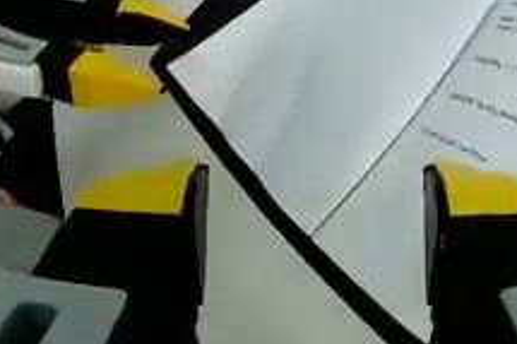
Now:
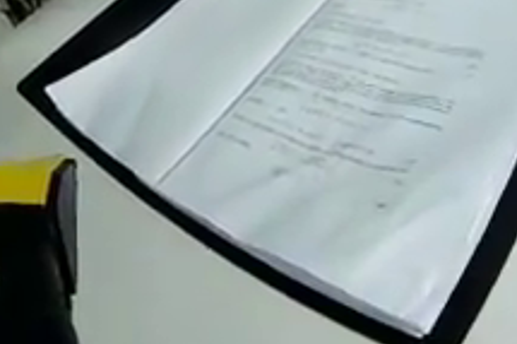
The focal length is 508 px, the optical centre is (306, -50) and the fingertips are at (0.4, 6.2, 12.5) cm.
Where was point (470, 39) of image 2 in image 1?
out of view
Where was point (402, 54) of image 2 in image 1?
out of view
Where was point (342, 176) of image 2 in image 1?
out of view
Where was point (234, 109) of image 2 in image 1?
[452, 81]
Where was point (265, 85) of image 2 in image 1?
[503, 29]
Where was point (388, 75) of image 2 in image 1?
out of view
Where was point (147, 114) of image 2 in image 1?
[305, 99]
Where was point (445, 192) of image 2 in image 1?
out of view
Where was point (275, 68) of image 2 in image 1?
out of view
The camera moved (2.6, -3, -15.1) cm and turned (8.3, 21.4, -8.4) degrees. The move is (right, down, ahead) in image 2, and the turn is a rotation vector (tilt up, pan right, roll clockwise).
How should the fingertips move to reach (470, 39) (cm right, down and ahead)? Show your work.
Match in image 1: out of view, so can't triangulate
Estimated depth ≈ 30.6 cm
Right of the camera ≈ 10.3 cm
Down from the camera ≈ 5.6 cm
From the fingertips = (right, down, depth) - fingertips = (10.3, 5.6, 30.6) - (0.4, 6.2, 12.5) = (9.9, -0.6, 18.1) cm
Is that point where the fingertips would close? no
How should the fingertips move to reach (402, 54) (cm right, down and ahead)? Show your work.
Match in image 1: out of view, so can't triangulate
Estimated depth ≈ 31.7 cm
Right of the camera ≈ 6.2 cm
Down from the camera ≈ 6.6 cm
From the fingertips = (right, down, depth) - fingertips = (6.2, 6.6, 31.7) - (0.4, 6.2, 12.5) = (5.8, 0.4, 19.2) cm
Is that point where the fingertips would close? no
